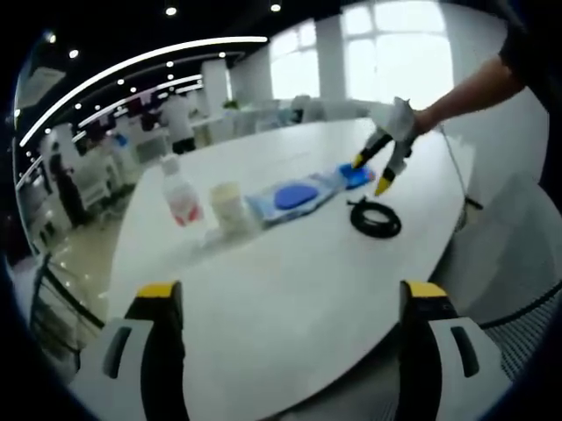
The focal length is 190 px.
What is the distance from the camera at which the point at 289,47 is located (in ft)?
9.932

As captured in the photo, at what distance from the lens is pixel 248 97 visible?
197.39 inches

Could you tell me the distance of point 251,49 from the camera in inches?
153.81

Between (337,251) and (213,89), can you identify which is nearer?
(337,251)

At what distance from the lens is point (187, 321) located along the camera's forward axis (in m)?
0.199

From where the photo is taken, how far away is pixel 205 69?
3.911 m

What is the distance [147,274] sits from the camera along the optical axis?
0.263 m

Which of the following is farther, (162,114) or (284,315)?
(162,114)

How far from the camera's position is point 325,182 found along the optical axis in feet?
1.542

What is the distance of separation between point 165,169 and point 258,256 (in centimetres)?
21.2

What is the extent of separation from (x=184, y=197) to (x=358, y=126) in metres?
1.335

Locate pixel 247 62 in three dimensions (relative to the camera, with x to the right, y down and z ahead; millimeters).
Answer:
(-1248, -4345, 4301)

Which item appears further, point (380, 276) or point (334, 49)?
point (334, 49)

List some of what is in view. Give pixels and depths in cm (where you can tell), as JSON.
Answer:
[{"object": "round white bench", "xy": [289, 298], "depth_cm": 23.5}, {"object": "blue-and-white flat packet", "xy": [294, 197], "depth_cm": 43.2}, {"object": "clear plastic bottle", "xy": [182, 198]}, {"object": "pale paper cup", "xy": [229, 207], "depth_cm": 32.1}]

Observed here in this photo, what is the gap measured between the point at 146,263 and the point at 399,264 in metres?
0.474

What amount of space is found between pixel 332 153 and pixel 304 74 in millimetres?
3475

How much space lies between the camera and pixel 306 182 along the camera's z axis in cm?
49.2

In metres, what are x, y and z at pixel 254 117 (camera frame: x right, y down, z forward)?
(-0.347, -0.907, 1.717)
